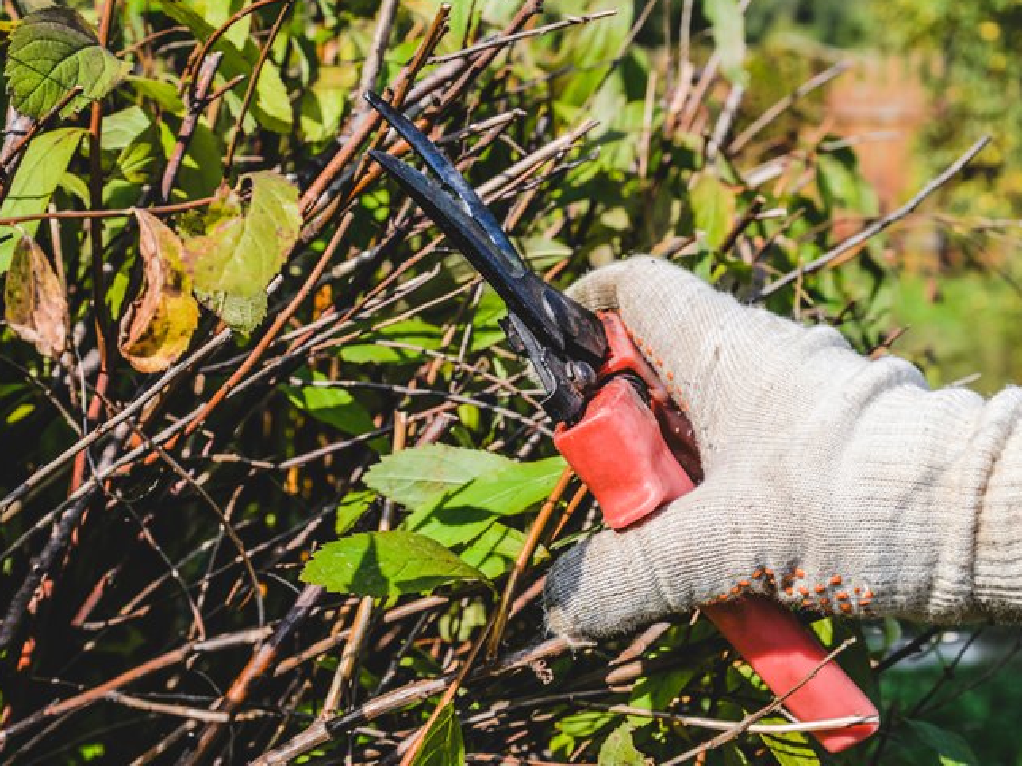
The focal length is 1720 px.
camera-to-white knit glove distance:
0.471 m.
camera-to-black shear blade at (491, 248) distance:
0.462 m.
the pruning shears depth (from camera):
0.469 m.
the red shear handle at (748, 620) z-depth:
0.478 m.
